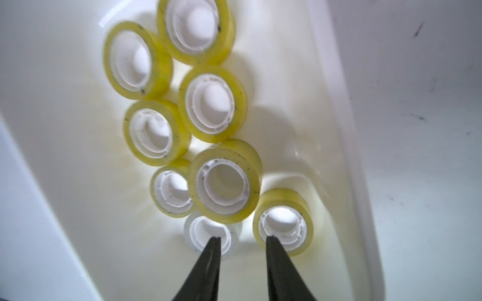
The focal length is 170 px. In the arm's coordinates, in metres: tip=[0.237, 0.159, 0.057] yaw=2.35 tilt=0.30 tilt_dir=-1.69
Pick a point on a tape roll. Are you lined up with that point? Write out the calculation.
Tape roll: pixel (138, 60)
Going straight down, the gripper lands at: (250, 208)
Gap right in the image ≈ -0.088 m
Gap up in the image ≈ 0.102 m
Image right, in the arm's axes = (cos(yaw), sin(yaw)) = (cos(2.35), sin(2.35)) = (-0.703, 0.711)
Image up, in the arm's axes = (-sin(yaw), cos(yaw)) = (-0.711, -0.703)
Move = gap right * image right + gap up * image up = -0.088 * (-0.703, 0.711) + 0.102 * (-0.711, -0.703) = (-0.011, -0.134) m
Goal = tip + move = (0.237, 0.159) + (-0.011, -0.134) = (0.226, 0.025) m
Length of the move = sqrt((-0.011)^2 + (-0.134)^2) = 0.134 m
Lined up (within 0.02 m)? 0.134 >= 0.02, so no
